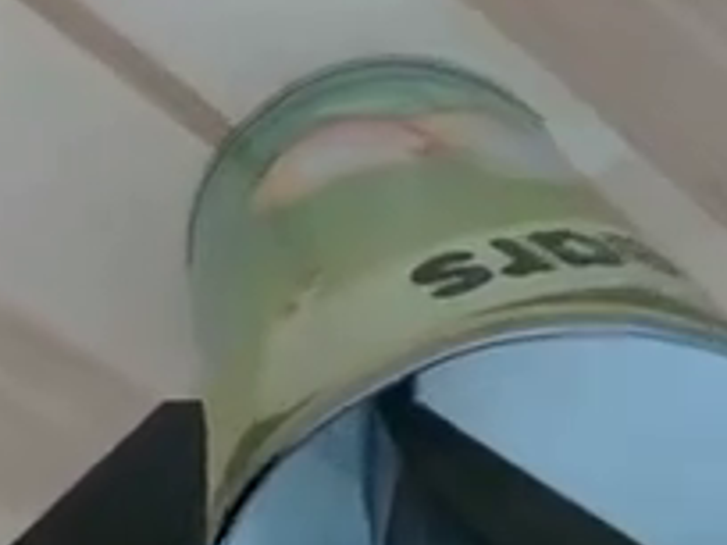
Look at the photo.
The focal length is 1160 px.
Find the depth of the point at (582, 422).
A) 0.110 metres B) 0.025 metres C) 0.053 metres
A
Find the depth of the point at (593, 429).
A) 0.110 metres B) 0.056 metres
A
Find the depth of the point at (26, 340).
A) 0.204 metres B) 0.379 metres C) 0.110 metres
A
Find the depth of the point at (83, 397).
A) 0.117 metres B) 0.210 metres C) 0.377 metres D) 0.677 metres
B
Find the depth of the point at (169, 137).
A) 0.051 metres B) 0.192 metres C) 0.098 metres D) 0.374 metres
B
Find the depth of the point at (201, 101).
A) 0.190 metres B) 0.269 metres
A
